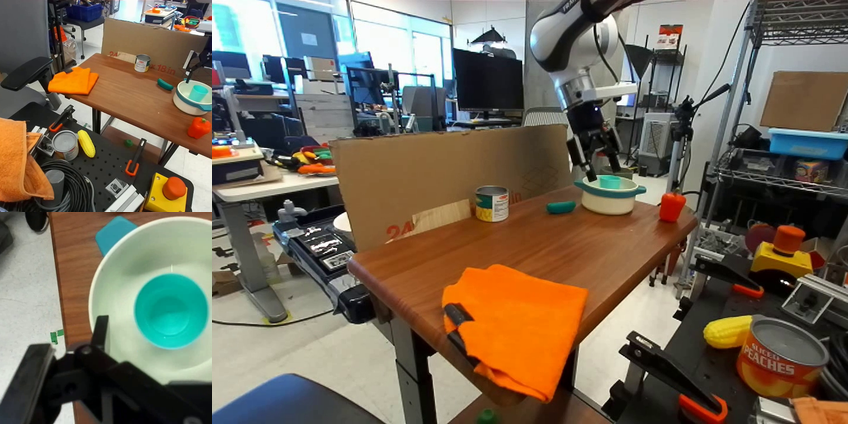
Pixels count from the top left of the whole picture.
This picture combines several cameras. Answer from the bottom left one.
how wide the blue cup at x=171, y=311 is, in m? Roughly 0.061 meters
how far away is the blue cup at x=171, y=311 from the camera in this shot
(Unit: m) Roughly 0.223 meters
